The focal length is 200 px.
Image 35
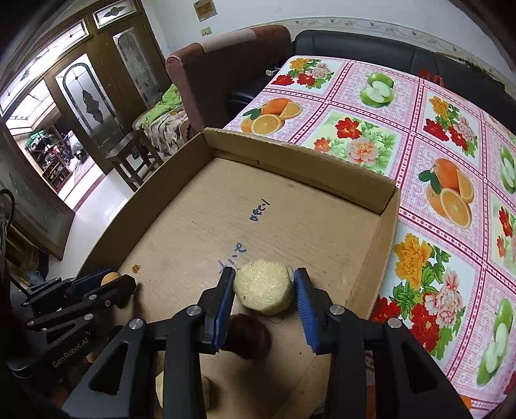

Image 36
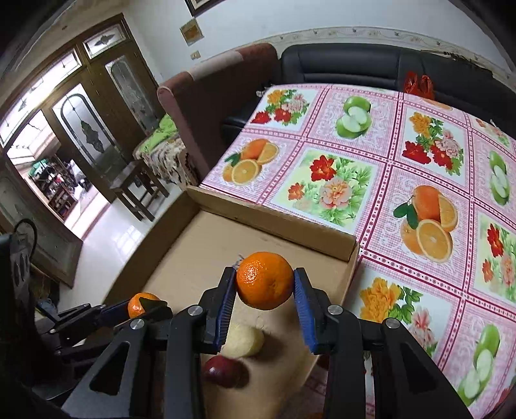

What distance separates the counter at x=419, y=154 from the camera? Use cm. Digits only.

18.1

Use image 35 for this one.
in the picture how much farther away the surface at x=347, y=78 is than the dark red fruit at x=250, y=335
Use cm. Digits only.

12.6

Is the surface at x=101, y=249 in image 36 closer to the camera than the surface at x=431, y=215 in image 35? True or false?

False.

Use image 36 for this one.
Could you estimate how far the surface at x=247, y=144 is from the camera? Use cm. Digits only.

29.7

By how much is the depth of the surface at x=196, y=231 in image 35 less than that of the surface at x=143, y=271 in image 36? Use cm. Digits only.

3.2

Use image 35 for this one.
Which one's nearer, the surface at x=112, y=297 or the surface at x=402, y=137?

surface at x=112, y=297

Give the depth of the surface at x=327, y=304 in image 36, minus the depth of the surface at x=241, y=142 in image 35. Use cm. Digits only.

-10.1

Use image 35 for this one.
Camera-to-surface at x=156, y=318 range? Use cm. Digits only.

13.2

